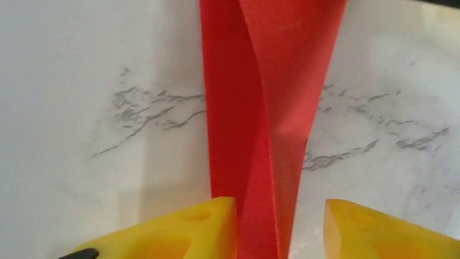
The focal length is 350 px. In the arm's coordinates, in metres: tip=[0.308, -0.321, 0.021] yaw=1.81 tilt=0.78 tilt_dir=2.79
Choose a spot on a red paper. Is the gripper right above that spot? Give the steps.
Red paper: at (270, 20)
Going straight down, the gripper lands at: (281, 216)
Gap right in the picture ≈ -0.012 m
Gap up in the picture ≈ 0.049 m
Picture right, in the arm's axes = (cos(yaw), sin(yaw)) = (cos(1.81), sin(1.81)) = (-0.237, 0.972)
Picture up, in the arm's axes = (-sin(yaw), cos(yaw)) = (-0.972, -0.237)
Move = gap right * picture right + gap up * picture up = -0.012 * (-0.237, 0.972) + 0.049 * (-0.972, -0.237) = (-0.045, -0.023) m
Target = tip + move = (0.308, -0.321) + (-0.045, -0.023) = (0.263, -0.344) m
Length of the move = sqrt((-0.045)^2 + (-0.023)^2) = 0.051 m
Lined up (within 0.02 m)? 0.051 >= 0.02, so no
